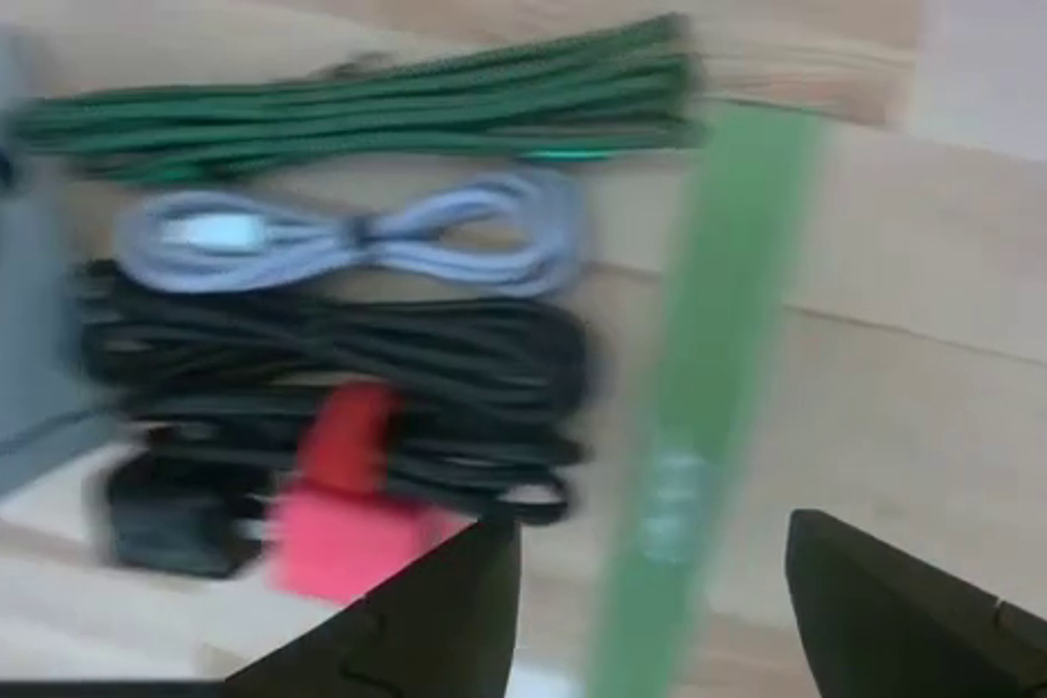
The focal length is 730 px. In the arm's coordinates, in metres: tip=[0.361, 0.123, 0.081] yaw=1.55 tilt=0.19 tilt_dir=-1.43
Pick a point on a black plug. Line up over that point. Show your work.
Black plug: at (176, 503)
Spot straight below the gripper: (662, 507)
Error right in the picture ≈ -0.136 m
Error up in the picture ≈ -0.043 m
Picture right, in the arm's axes = (cos(yaw), sin(yaw)) = (cos(1.55), sin(1.55)) = (0.021, 1.000)
Picture up, in the arm's axes = (-sin(yaw), cos(yaw)) = (-1.000, 0.021)
Move = error right × picture right + error up × picture up = -0.136 × (0.021, 1.000) + (-0.043) × (-1.000, 0.021) = (0.040, -0.137) m
New position = tip + move = (0.361, 0.123) + (0.040, -0.137) = (0.401, -0.014) m
Distance to move = √(0.040² + (-0.137)²) = 0.143 m
Already lined up (within 0.02 m)? 0.143 ≥ 0.02, so no
